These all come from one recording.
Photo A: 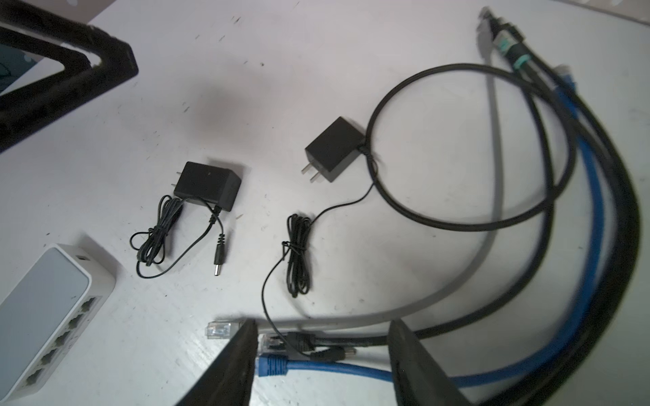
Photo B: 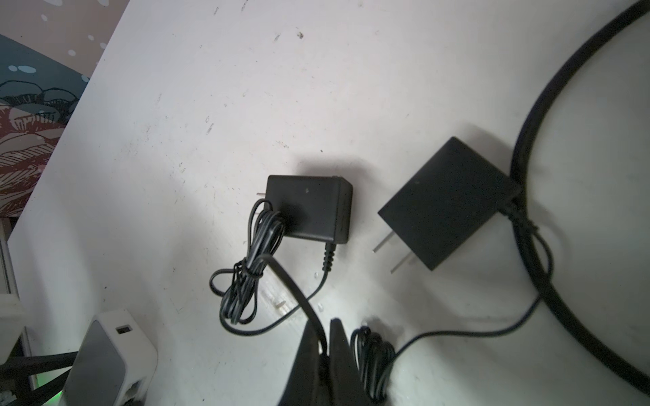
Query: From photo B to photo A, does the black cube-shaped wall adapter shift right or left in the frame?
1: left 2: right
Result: 1
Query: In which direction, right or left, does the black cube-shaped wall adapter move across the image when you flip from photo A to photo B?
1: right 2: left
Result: 1
